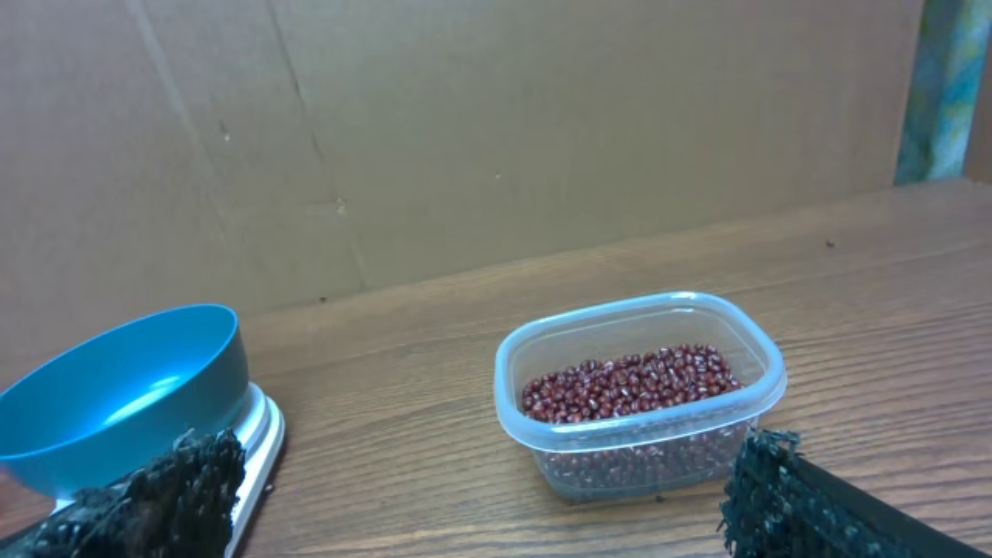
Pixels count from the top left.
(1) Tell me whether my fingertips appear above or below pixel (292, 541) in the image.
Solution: above
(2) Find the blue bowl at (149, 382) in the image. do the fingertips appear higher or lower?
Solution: lower
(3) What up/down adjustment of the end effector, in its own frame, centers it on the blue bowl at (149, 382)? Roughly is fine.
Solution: 18 cm down
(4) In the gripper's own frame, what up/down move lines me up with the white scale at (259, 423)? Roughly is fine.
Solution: 19 cm down
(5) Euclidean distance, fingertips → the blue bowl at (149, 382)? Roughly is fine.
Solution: 44 cm
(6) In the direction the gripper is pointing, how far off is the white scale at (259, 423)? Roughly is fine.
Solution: 22 cm
